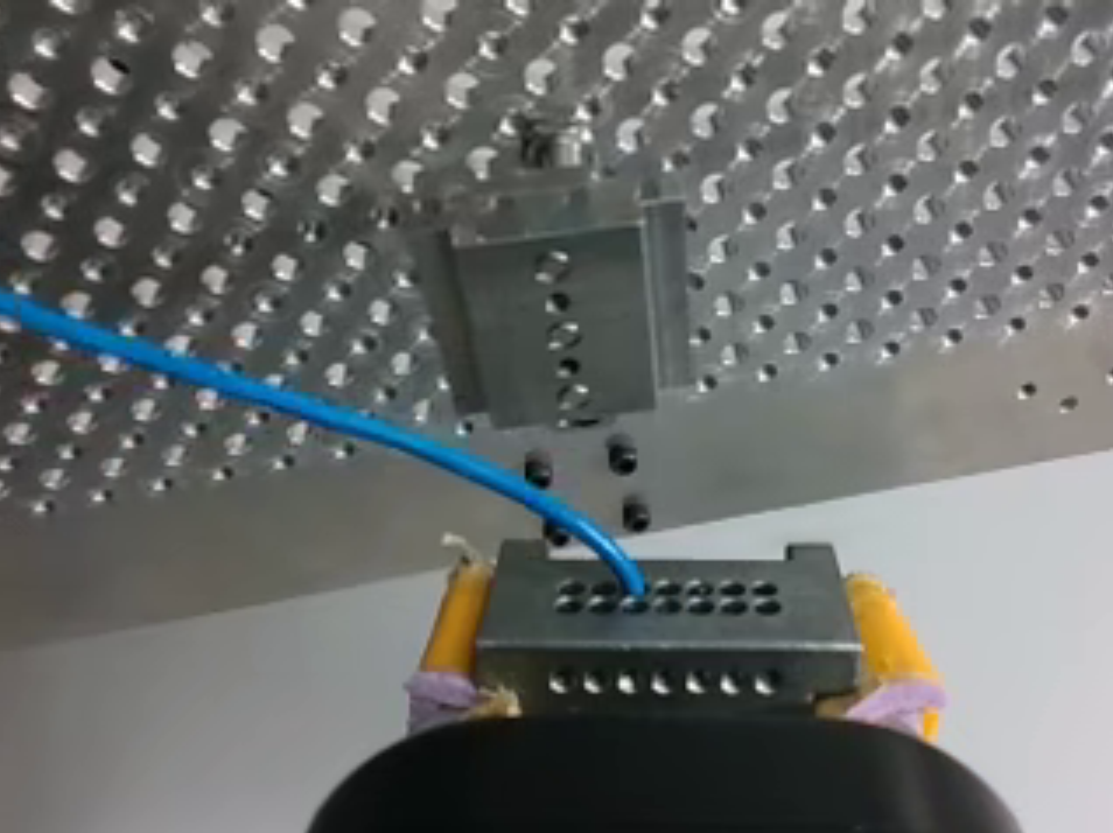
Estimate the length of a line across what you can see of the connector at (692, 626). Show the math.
Real size ≈ 4.0 cm
Endpoints: (481, 626), (855, 626)
Size in pixels = 855 - 481 = 374 px
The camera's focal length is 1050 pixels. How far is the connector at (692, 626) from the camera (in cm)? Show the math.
Distance = focal length × real size / size in pixels = 1050 × 4.0 / 374 = 11.2 cm
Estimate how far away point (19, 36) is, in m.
0.244
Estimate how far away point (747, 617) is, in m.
0.115
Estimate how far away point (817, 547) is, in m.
0.129
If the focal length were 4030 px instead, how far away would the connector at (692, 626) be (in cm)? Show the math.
Distance = focal length × real size / size in pixels = 4030 × 4.0 / 374 = 43.1 cm
